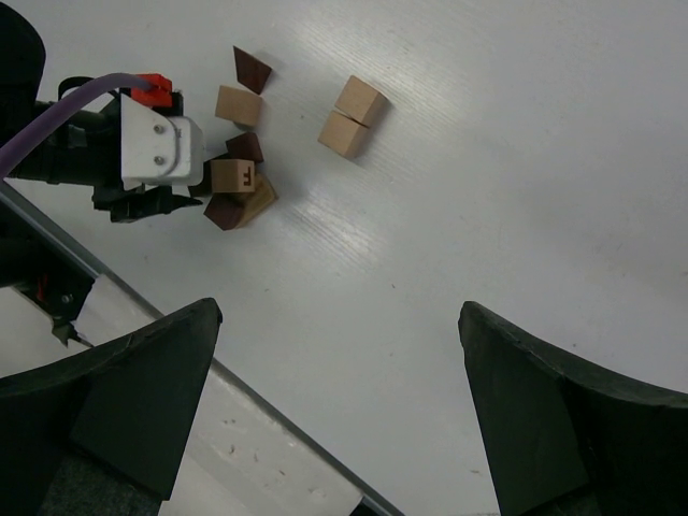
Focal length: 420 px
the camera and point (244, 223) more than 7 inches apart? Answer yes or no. Yes.
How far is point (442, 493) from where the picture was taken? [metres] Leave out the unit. 0.418
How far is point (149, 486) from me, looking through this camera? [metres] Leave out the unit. 0.101
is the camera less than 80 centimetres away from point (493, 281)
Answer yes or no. Yes.
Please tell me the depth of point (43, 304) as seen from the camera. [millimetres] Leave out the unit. 556
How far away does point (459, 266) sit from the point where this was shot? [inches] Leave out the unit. 15.0
